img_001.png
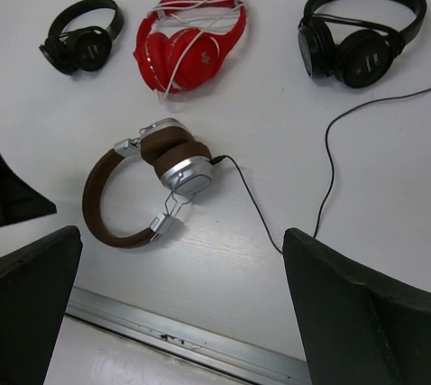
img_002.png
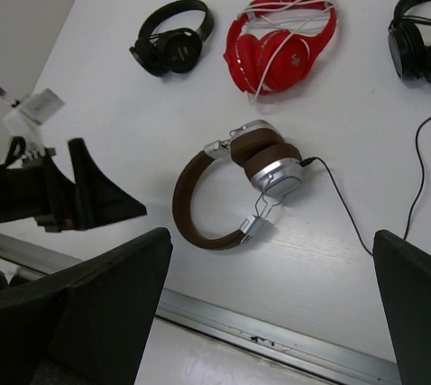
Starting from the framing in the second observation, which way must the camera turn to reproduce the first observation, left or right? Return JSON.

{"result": "right"}

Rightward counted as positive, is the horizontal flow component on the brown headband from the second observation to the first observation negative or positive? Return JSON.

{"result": "negative"}

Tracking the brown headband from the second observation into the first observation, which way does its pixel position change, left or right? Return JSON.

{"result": "left"}

